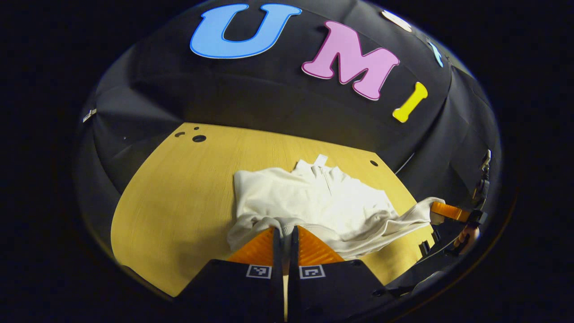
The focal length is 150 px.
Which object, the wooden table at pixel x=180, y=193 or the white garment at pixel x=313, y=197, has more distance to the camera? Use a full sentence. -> Depth comparison of the wooden table at pixel x=180, y=193 and the white garment at pixel x=313, y=197: the farther is the white garment.
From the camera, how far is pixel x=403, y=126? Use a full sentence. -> From the viewpoint of this photo, pixel x=403, y=126 is 531 mm away.
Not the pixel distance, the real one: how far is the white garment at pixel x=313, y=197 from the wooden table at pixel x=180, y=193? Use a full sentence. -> The distance from the white garment at pixel x=313, y=197 to the wooden table at pixel x=180, y=193 is 351 mm.
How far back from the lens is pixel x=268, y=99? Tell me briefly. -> From the lens, pixel x=268, y=99 is about 445 mm away.
